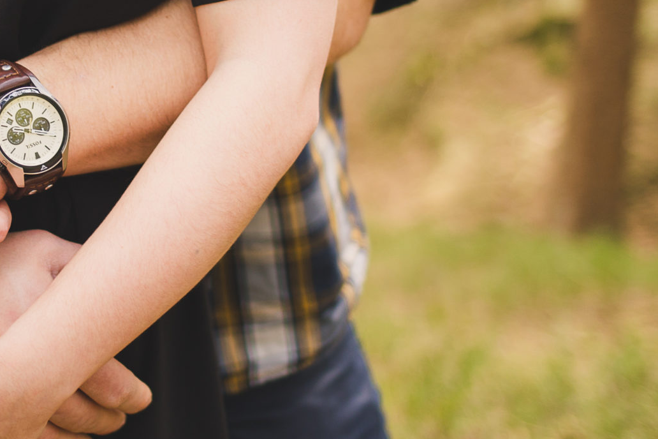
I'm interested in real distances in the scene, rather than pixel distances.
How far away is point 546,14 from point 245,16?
10.5 m

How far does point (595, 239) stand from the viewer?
7175mm

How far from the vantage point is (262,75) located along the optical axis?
1.01 metres

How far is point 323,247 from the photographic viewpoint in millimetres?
1392

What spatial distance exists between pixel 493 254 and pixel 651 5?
5.28 m

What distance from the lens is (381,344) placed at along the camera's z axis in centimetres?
476

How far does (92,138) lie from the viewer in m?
1.07

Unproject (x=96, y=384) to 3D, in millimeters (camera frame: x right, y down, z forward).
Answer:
(-275, 195, 1043)

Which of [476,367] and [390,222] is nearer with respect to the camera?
[476,367]

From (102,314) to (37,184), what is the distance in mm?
199

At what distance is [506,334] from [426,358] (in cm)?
88

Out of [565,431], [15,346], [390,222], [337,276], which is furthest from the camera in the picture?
[390,222]

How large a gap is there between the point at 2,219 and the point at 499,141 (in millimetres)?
8934

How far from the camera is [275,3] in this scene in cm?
103

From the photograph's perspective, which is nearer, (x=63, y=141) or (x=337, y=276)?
(x=63, y=141)

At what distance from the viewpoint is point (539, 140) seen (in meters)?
9.51

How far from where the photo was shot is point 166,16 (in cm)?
109

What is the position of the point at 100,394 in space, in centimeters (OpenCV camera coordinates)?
(-27, 21, 105)

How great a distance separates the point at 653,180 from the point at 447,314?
3686 mm

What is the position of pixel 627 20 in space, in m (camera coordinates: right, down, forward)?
(2.02, -1.39, 6.61)

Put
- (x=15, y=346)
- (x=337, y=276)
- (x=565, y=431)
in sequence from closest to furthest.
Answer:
(x=15, y=346)
(x=337, y=276)
(x=565, y=431)

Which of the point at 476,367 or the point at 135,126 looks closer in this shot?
the point at 135,126

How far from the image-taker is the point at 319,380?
4.75 ft
